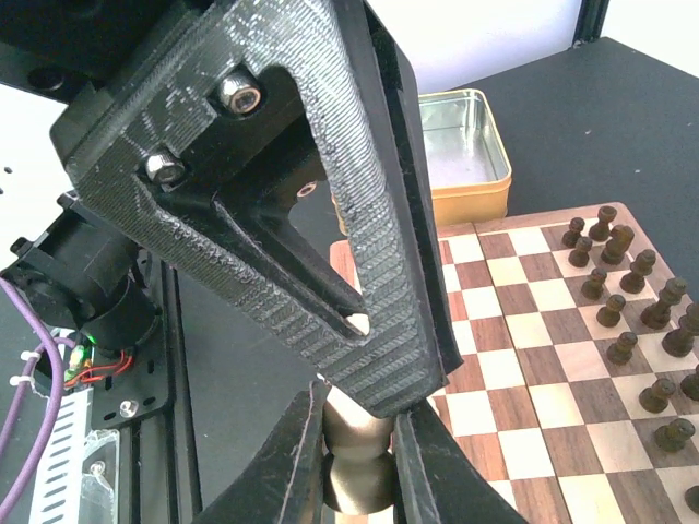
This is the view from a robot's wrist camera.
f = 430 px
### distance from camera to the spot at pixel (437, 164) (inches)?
Approximately 20.6 in.

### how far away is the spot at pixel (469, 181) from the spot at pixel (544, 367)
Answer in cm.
24.6 cm

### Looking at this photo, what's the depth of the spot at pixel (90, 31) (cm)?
Estimated at 7.1 cm.

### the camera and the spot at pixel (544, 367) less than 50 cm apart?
yes

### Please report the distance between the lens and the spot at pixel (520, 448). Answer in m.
The depth is 0.282 m.

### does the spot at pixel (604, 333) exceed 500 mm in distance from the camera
no

